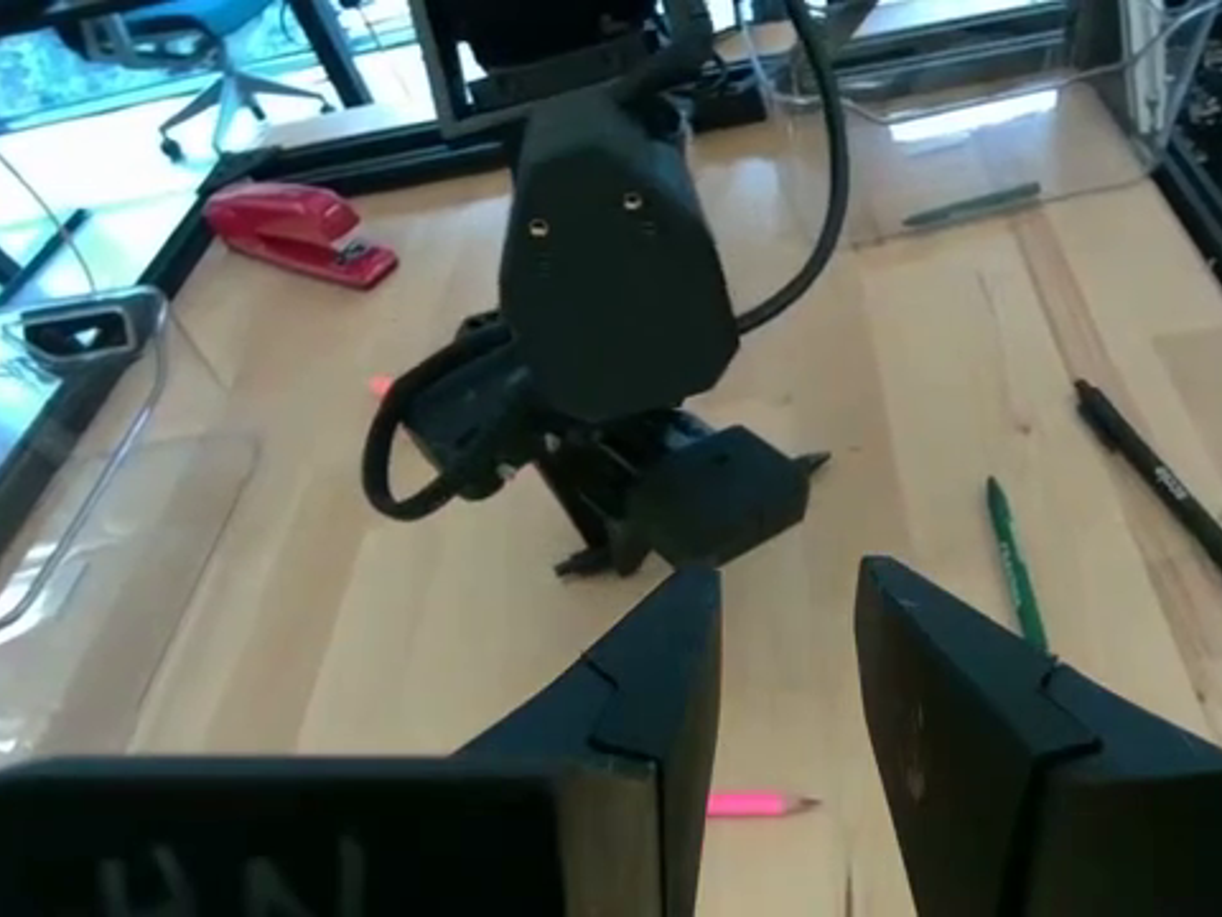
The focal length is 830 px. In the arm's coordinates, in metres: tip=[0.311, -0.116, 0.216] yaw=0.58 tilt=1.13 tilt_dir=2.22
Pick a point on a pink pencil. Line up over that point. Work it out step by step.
Pink pencil: pixel (731, 803)
Going straight down, the gripper lands: below the image
Offset right in the image: about -0.037 m
Offset up in the image: about 0.065 m
Image right, in the arm's axes = (cos(yaw), sin(yaw)) = (cos(0.58), sin(0.58)) = (0.836, 0.548)
Image up, in the arm's axes = (-sin(yaw), cos(yaw)) = (-0.548, 0.836)
Move = offset right * image right + offset up * image up = -0.037 * (0.836, 0.548) + 0.065 * (-0.548, 0.836) = (-0.067, 0.034) m
Goal = tip + move = (0.311, -0.116) + (-0.067, 0.034) = (0.244, -0.082) m
Length of the move = sqrt((-0.067)^2 + 0.034^2) = 0.075 m
Lined up already (within 0.02 m)? 0.075 >= 0.02, so no
